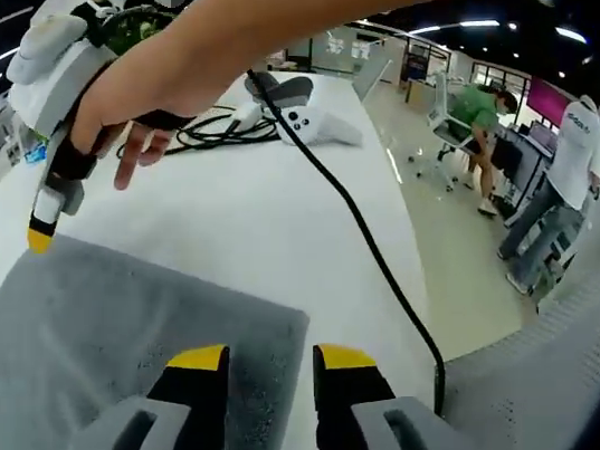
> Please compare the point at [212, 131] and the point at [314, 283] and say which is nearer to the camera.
The point at [314, 283] is closer.
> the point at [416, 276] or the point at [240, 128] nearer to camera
That's the point at [416, 276].
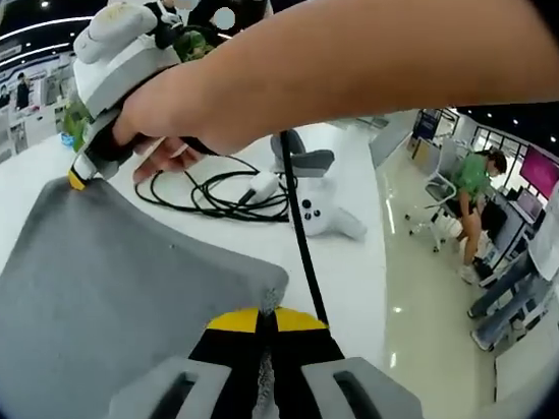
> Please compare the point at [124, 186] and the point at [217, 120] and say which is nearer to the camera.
The point at [217, 120] is closer.
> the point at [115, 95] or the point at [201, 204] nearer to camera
That's the point at [115, 95].
